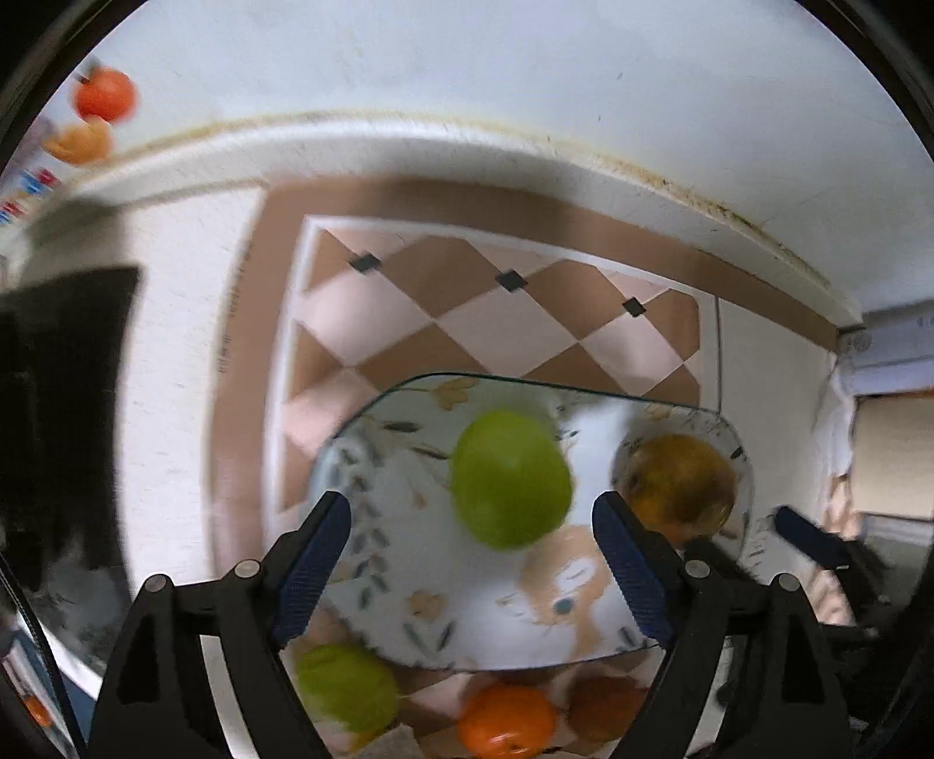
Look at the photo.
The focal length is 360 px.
(1) Determine whether the green apple at pixel column 511, row 478 is narrower than 3 inches.
Options: Yes | No
Solution: Yes
(2) Where along the depth axis is the green apple at pixel column 511, row 478, counting from the camera?
Options: 10.2 inches | 5.4 inches
Solution: 5.4 inches
